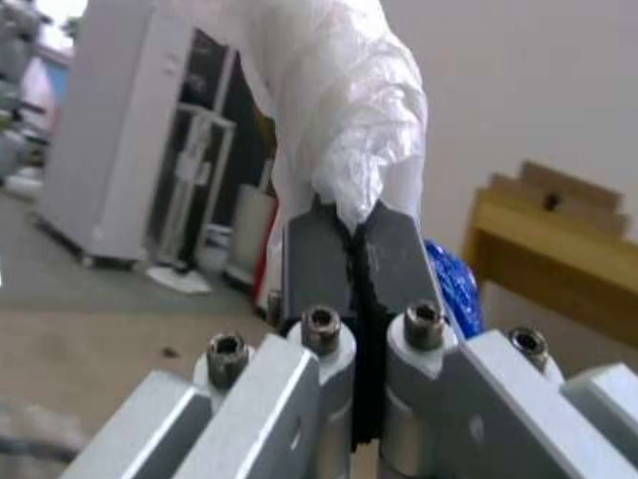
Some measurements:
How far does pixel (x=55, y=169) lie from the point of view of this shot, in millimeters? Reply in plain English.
The camera is separated from pixel (x=55, y=169) by 2281 millimeters.
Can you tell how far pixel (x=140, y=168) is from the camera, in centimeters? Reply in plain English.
In this image, the depth of pixel (x=140, y=168) is roughly 223.0 centimeters.
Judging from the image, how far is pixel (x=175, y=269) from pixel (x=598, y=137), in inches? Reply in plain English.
The 3D distance between pixel (x=175, y=269) and pixel (x=598, y=137) comes to 83.0 inches.
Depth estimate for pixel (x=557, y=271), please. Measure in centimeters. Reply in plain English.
Along the camera's viewing axis, pixel (x=557, y=271) is 174.1 centimeters out.
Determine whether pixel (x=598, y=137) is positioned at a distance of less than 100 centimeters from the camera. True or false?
false
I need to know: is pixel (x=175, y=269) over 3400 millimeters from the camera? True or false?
false
